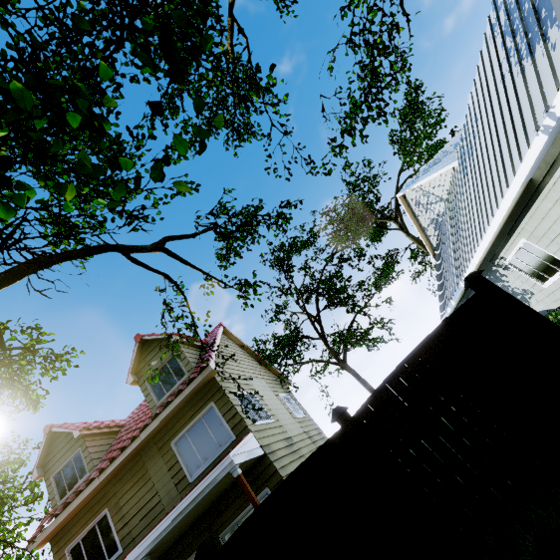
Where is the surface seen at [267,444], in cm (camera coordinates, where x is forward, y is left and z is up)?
(1023, 42, -517)

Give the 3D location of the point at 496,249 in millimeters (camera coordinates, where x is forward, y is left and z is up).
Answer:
(11239, -7409, 1070)

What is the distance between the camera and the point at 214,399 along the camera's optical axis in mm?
10752

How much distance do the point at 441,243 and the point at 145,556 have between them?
1921 centimetres

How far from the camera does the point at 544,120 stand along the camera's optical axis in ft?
19.6

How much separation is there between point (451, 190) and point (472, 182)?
13.4 ft

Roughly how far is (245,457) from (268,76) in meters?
10.3

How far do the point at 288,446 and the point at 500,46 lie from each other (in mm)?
13236

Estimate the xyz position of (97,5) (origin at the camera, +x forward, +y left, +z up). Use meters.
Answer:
(5.90, 3.59, 5.39)

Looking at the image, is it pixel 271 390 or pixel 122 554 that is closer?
pixel 122 554

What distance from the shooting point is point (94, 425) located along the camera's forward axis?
12.4m

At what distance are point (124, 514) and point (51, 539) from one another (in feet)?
10.4

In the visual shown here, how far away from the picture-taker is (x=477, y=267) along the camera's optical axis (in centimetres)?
1290

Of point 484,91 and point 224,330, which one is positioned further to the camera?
point 224,330

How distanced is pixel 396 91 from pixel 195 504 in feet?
44.6

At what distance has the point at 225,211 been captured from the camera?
10.4 metres

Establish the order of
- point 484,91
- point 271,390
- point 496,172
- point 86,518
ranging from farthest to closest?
1. point 271,390
2. point 86,518
3. point 484,91
4. point 496,172

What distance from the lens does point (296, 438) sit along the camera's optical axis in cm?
1277

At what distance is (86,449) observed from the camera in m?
11.7

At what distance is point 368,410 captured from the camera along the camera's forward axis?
187 inches

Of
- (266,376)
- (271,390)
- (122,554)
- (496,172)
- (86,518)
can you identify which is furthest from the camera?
(266,376)

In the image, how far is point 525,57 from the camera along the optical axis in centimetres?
657
